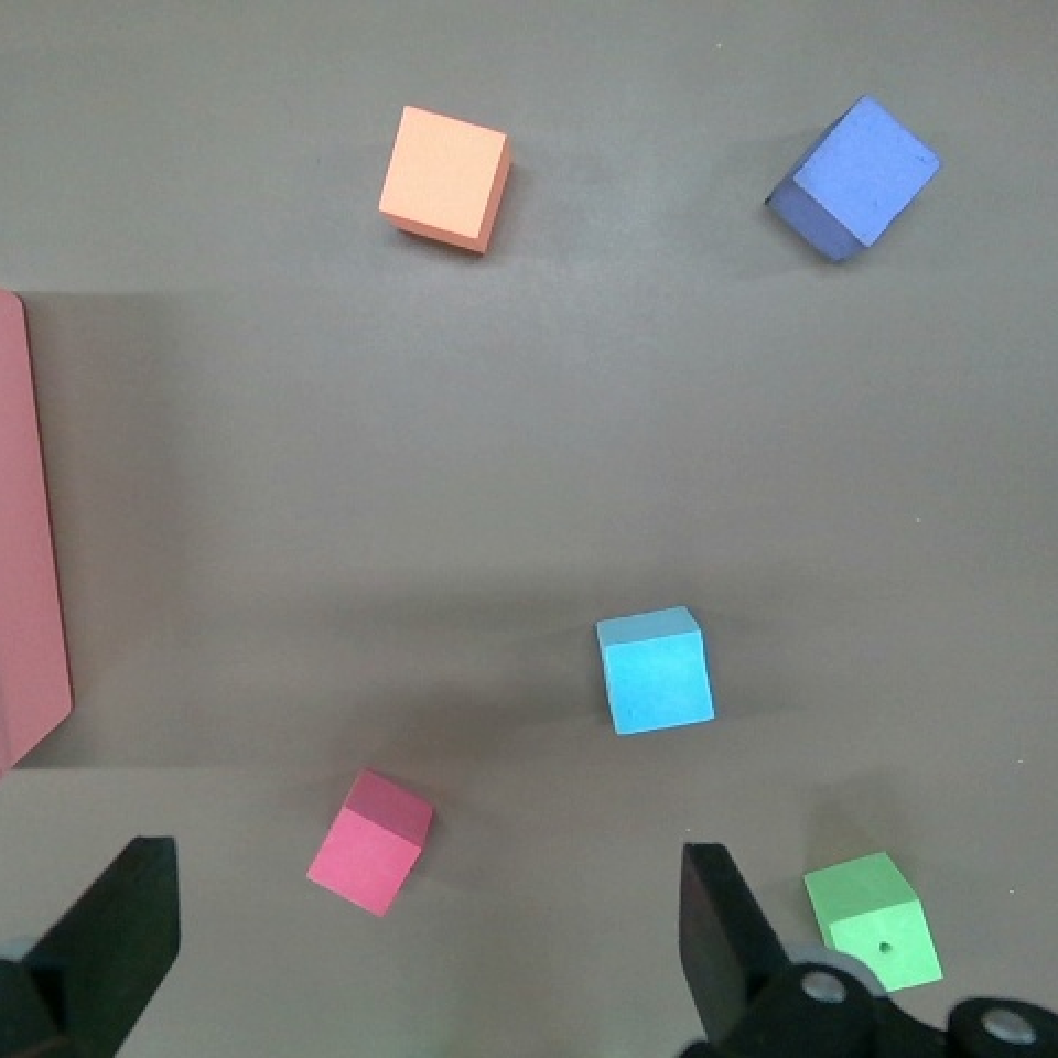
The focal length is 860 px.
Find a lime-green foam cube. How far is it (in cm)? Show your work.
Position in the image: (869, 913)
Edge pixels: (826, 941), (922, 910)
Apparent size = sqrt((922 - 826)^2 + (941 - 910)^2) = 101 px
Real size ≈ 6.5 cm
Depth = focal length * real size / apparent size = 860 * 6.5 / 101 = 55.3 cm
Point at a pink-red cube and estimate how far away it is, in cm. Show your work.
Position in the image: (371, 849)
Edge pixels: (344, 898), (402, 789)
Apparent size = sqrt((402 - 344)^2 + (898 - 789)^2) = 123 px
Real size ≈ 8.0 cm
Depth = focal length * real size / apparent size = 860 * 8.0 / 123 = 55.9 cm
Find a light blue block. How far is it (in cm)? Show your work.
Position in the image: (653, 651)
Edge pixels: (646, 613), (665, 726)
Apparent size = sqrt((665 - 646)^2 + (726 - 613)^2) = 115 px
Real size ≈ 7.5 cm
Depth = focal length * real size / apparent size = 860 * 7.5 / 115 = 56.1 cm
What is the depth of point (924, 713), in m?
0.583
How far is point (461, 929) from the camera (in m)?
0.631
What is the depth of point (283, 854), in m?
0.629
